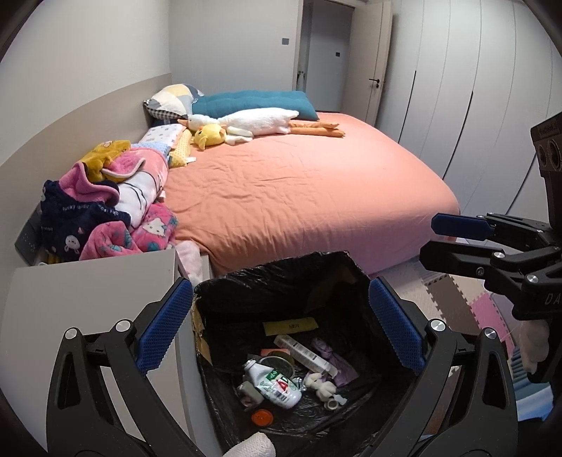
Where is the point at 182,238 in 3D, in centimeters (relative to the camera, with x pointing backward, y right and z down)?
(-67.9, -33.5, 5.2)

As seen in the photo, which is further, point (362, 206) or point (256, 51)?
point (256, 51)

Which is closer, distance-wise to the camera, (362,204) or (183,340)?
(183,340)

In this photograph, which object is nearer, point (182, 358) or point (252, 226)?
point (182, 358)

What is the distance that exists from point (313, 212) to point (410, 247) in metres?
0.671

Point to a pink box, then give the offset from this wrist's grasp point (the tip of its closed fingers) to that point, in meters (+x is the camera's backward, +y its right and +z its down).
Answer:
[272,352], offset (-0.290, -0.019, 0.250)

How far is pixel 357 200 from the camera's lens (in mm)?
911

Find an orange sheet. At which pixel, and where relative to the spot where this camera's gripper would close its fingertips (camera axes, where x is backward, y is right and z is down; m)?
[299, 197], offset (-0.772, 0.073, -0.144)

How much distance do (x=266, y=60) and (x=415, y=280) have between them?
9.082 feet

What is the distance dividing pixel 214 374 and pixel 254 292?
0.584 ft

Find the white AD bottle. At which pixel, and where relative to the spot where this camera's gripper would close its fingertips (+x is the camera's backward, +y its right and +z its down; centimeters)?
[276,383], offset (-23.0, -1.1, 29.8)

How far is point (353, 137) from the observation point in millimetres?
1464

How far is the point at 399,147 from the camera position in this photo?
142.1cm

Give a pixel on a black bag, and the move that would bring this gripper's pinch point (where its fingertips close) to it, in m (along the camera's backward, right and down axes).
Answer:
(267, 281), offset (-0.274, -0.027, 0.077)

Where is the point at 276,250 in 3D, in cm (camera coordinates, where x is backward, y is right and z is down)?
(-77.6, -1.7, 9.8)

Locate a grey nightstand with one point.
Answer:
(88, 306)

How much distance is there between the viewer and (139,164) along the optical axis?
0.621 metres

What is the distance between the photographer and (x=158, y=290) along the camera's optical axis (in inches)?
9.76

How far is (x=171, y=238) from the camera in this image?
65.0 centimetres

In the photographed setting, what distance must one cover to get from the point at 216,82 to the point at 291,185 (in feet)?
6.949

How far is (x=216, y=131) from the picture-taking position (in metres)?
1.208

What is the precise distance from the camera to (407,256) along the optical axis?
1.116m
